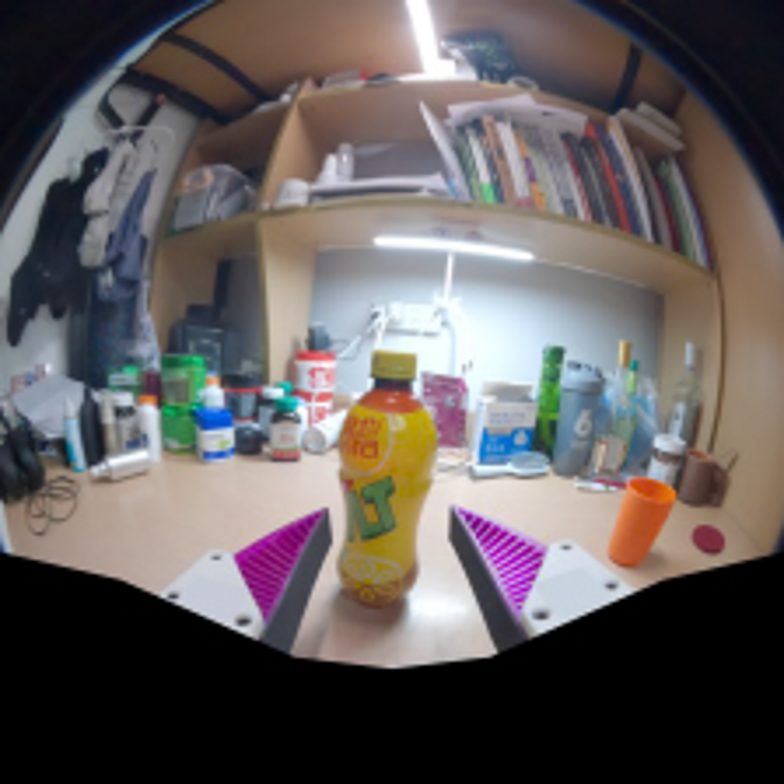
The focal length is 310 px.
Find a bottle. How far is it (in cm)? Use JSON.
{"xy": [386, 435], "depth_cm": 17.9}
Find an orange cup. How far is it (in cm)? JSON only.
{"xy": [628, 544], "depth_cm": 22.9}
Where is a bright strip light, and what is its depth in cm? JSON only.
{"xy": [414, 243], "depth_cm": 52.2}
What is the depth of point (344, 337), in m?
0.85
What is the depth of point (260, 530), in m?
0.30
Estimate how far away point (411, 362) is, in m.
0.19
